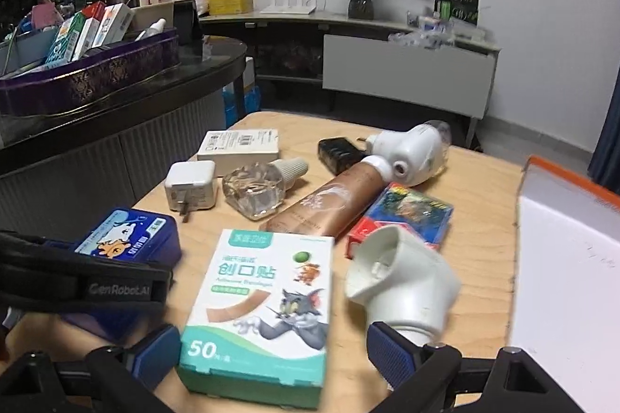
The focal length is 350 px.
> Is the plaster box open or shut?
Shut.
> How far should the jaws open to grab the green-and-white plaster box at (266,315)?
about 0.07 m
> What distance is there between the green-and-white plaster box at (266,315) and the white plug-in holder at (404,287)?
about 0.07 m
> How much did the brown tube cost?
I can't tell its price from the photo.
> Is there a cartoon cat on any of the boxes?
Yes, a grey cartoon cat is printed on the green-and-white box.
